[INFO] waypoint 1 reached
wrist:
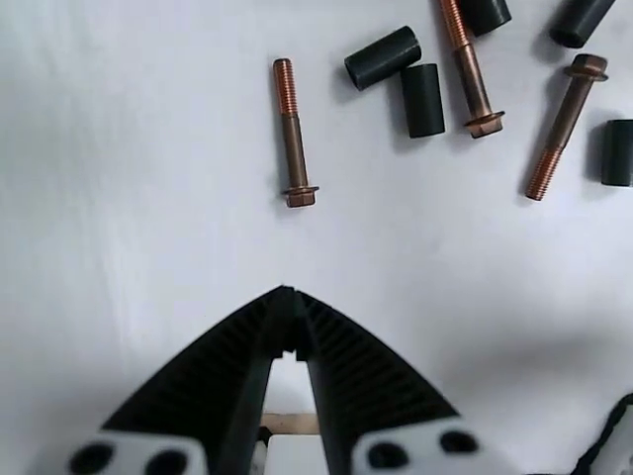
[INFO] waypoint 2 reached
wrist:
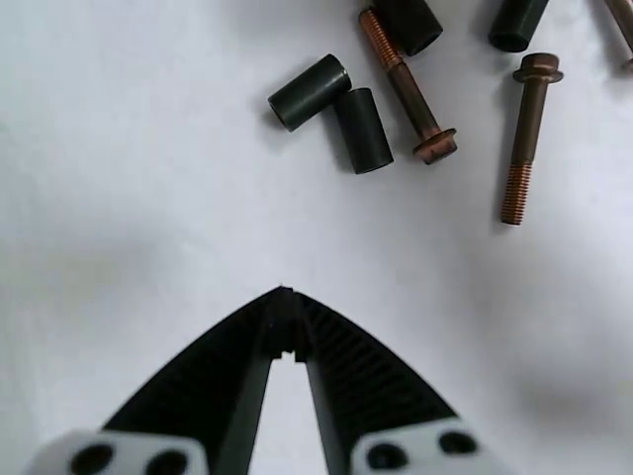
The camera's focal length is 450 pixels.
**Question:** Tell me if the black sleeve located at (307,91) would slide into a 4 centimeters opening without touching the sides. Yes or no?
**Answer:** yes

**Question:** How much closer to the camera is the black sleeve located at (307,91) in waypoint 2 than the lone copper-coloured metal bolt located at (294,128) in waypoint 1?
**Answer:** 3.6 centimeters

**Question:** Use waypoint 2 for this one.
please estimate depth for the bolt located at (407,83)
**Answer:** about 19.8 centimeters

